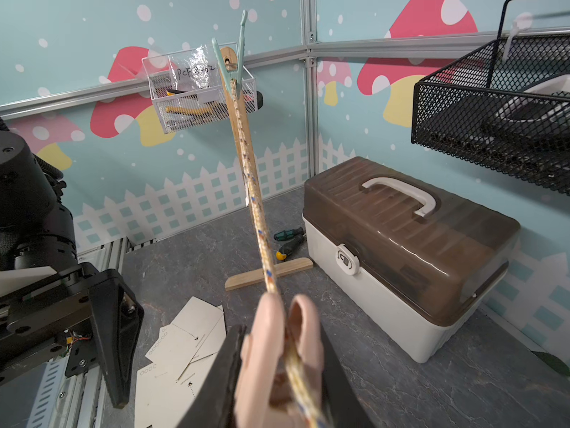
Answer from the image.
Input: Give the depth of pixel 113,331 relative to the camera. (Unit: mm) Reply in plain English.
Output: From where the picture was taken, pixel 113,331 is about 169 millimetres away.
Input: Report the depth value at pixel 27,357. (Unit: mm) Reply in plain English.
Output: In camera coordinates, pixel 27,357 has a depth of 177 millimetres.
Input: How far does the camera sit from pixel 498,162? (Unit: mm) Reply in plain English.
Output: The estimated depth of pixel 498,162 from the camera is 277 millimetres.
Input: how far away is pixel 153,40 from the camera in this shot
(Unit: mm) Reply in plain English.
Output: In camera coordinates, pixel 153,40 has a depth of 571 millimetres.
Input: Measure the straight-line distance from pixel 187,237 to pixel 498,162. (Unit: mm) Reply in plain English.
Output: Taking depth into account, pixel 187,237 and pixel 498,162 are 735 millimetres apart.
